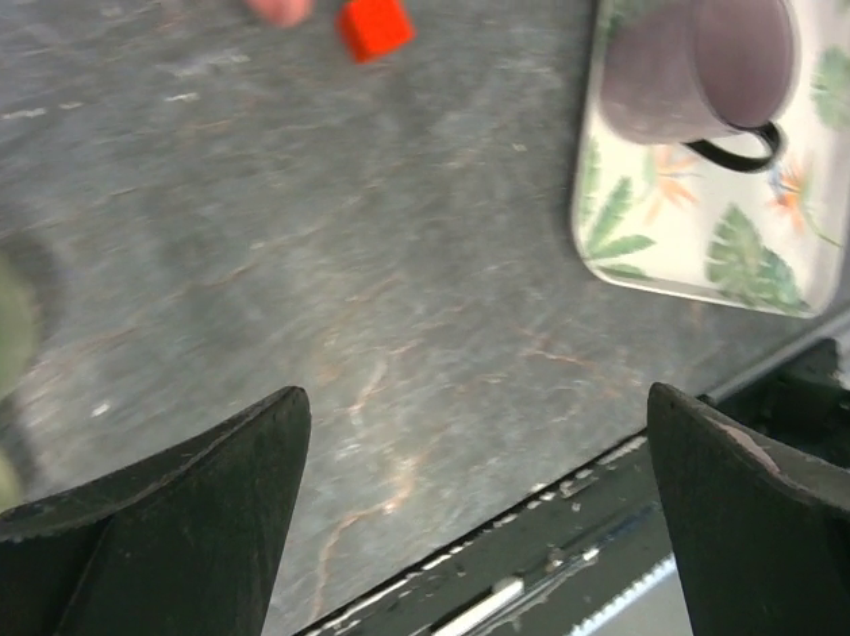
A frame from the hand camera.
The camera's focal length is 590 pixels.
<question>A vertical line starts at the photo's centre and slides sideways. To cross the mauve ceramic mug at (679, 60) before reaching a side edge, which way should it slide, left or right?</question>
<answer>right</answer>
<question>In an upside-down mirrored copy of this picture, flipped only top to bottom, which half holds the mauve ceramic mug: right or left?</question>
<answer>right</answer>
